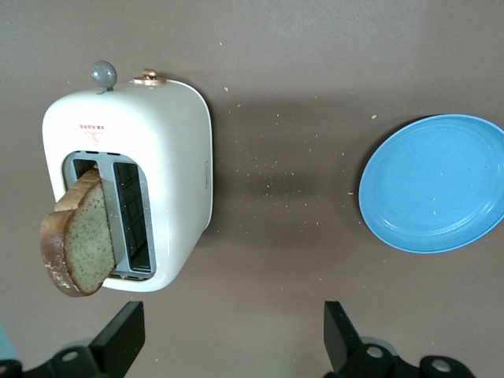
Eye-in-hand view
In the camera view, which side of the toaster at pixel <142, 129>, right or left, faces toward the gripper?
right
Is more or less of the bread slice at pixel <75, 240> found on the photo's right half than on its left half?
less
